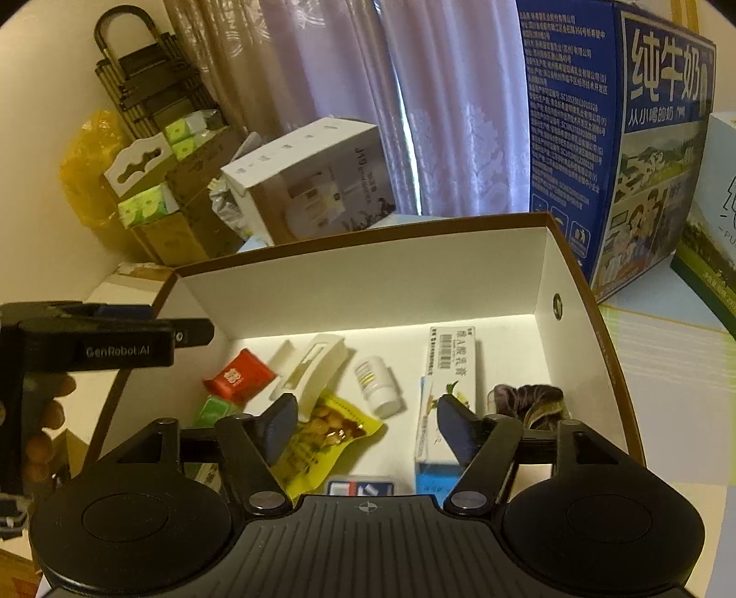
### Would it be wrong to say the part of the blue milk case located at column 612, row 138 is in the right half of the picture? Answer in JSON.
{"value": "no"}

### Someone sees this photo reflected in a mirror. Which half, left or right, should they look at to find the candy located at column 239, row 377? Answer in JSON.
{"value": "right"}

